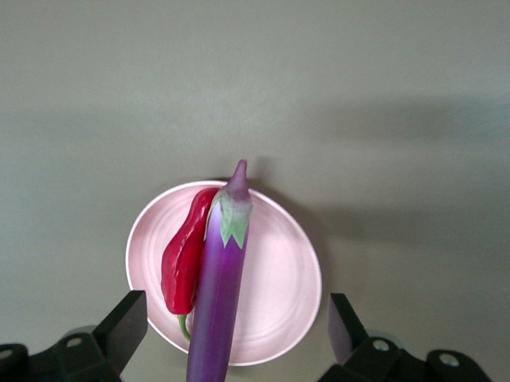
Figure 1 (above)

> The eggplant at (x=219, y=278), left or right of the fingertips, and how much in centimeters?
2.2 centimetres to the left
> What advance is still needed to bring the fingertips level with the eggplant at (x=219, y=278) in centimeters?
9.5 centimetres
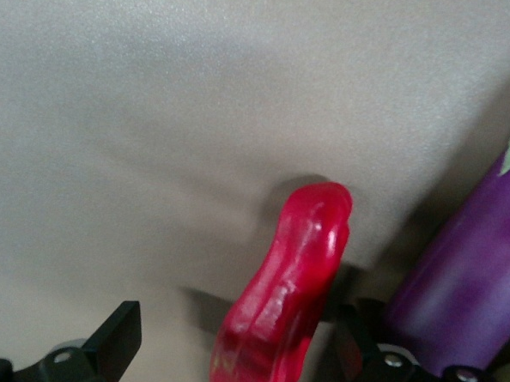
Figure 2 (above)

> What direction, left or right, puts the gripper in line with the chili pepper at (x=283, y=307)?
right
